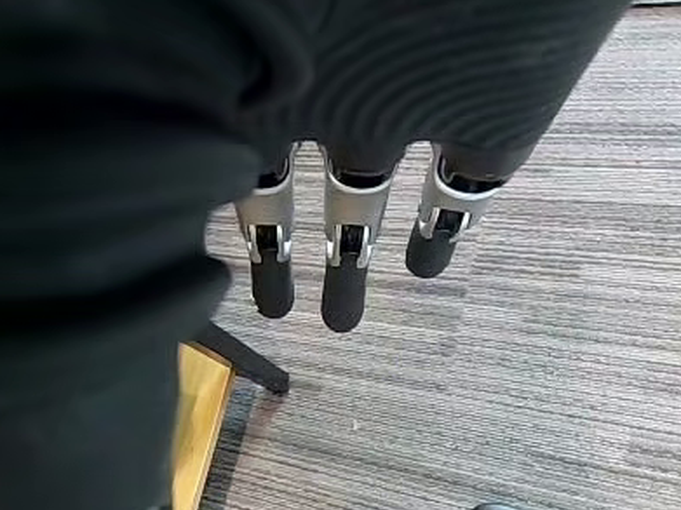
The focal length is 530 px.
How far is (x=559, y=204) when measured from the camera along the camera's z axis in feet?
2.014

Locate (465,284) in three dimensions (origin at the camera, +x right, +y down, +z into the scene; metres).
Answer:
(0.141, 0.035, 0.603)

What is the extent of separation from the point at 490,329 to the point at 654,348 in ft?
0.501

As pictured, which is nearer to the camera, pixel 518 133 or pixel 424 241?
pixel 518 133

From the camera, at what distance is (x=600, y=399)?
519mm

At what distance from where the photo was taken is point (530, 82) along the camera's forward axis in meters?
0.070

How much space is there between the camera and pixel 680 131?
24.14 inches

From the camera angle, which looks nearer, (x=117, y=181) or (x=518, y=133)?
(x=117, y=181)

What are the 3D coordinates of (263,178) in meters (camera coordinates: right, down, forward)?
(-0.017, -0.016, 0.115)

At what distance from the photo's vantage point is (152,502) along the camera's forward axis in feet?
0.183

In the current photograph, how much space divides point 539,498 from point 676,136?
0.413 m

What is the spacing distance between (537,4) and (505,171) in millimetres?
59

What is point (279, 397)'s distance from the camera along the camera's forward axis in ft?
1.981

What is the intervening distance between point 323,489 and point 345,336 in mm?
176

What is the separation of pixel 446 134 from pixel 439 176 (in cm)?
4.7

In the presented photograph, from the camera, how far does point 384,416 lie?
564 mm

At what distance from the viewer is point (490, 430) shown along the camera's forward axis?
1.744 ft

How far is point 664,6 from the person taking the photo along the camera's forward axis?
0.680 m

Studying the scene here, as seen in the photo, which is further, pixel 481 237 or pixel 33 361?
pixel 481 237

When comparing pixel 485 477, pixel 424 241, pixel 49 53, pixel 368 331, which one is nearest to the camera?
pixel 49 53

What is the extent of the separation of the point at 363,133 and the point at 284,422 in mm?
561

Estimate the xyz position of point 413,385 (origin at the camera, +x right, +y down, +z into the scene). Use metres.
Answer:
(0.081, 0.144, 0.570)

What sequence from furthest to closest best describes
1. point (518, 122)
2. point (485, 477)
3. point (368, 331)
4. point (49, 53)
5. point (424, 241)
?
point (368, 331) > point (485, 477) > point (424, 241) > point (518, 122) > point (49, 53)
